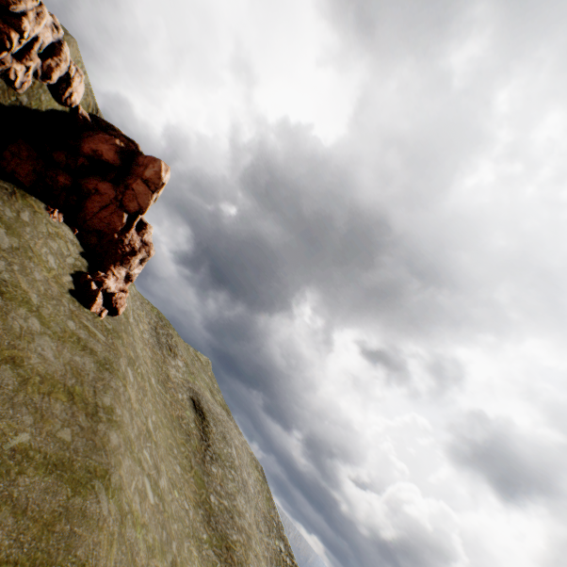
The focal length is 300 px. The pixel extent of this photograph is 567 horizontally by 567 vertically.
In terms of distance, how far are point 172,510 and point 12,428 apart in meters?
14.1

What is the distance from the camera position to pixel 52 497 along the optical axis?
379 inches

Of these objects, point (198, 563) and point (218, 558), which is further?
point (218, 558)

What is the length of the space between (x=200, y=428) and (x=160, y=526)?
18863mm

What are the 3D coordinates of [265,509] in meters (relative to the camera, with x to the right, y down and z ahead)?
(-2.97, 33.05, 43.45)

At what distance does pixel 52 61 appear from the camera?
59.2 feet

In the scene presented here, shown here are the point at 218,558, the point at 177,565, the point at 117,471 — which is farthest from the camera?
the point at 218,558

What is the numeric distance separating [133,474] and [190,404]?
23367mm

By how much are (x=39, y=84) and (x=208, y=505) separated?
33130 millimetres

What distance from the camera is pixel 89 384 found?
1417 cm

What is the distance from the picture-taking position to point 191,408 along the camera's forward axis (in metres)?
36.3

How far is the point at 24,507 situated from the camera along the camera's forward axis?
8.80 metres

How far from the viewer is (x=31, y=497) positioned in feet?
29.9

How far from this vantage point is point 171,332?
49.6 m

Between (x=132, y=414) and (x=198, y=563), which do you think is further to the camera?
(x=198, y=563)

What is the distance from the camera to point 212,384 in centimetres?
6610

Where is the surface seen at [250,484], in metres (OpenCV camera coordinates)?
(-4.92, 28.02, 41.35)

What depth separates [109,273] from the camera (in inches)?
819

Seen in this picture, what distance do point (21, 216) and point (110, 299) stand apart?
20.6ft

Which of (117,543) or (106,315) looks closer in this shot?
(117,543)

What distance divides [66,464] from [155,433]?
1115 centimetres

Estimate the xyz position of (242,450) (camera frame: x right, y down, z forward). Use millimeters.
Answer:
(-6583, 25694, 45676)

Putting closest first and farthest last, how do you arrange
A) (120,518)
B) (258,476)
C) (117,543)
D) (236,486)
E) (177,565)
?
(117,543) < (120,518) < (177,565) < (236,486) < (258,476)
